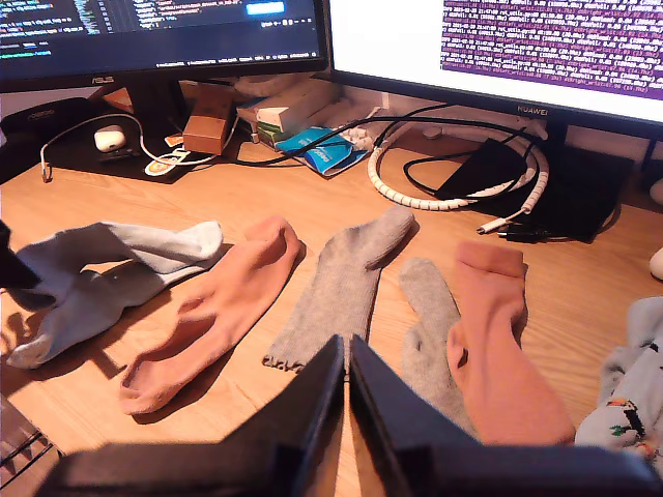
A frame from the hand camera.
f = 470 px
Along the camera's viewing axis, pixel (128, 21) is 62 cm out.
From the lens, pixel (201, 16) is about 60 cm away.
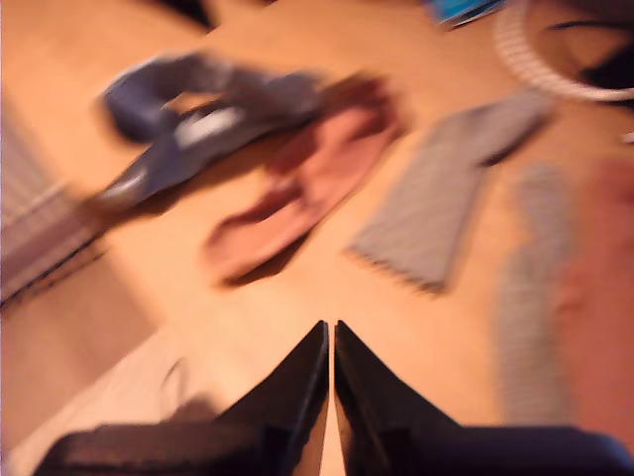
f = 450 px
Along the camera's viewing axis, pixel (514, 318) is 33 cm out.
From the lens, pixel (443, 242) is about 36 cm away.
